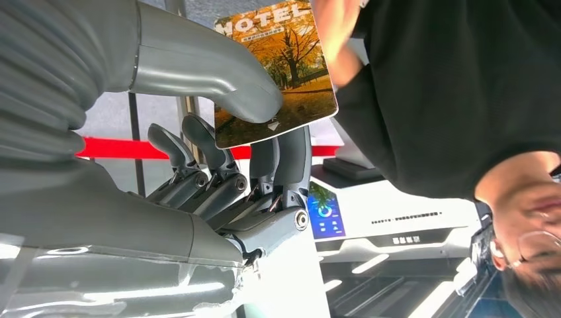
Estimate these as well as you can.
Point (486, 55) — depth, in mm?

About 528 millimetres.

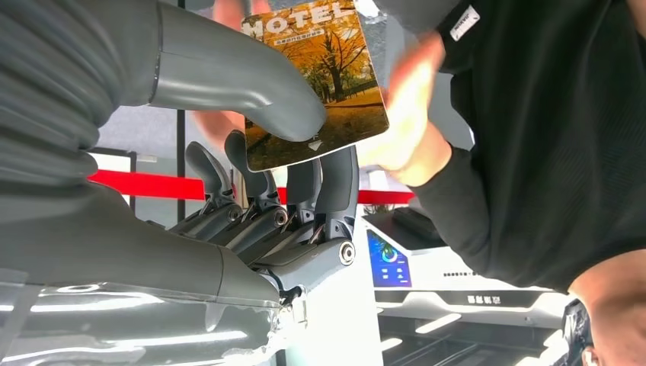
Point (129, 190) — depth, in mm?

About 611 millimetres.

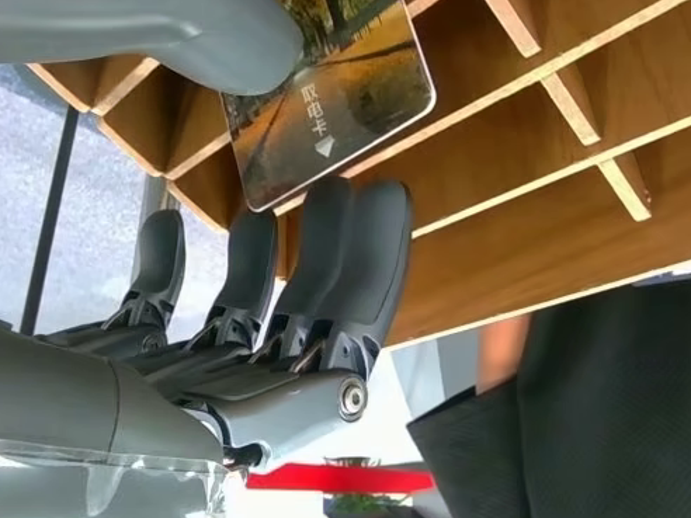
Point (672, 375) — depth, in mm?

About 639 millimetres.

